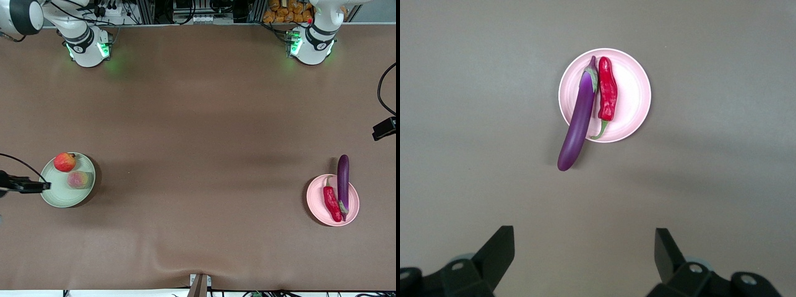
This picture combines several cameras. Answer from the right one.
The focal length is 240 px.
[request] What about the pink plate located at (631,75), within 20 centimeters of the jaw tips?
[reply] Nope
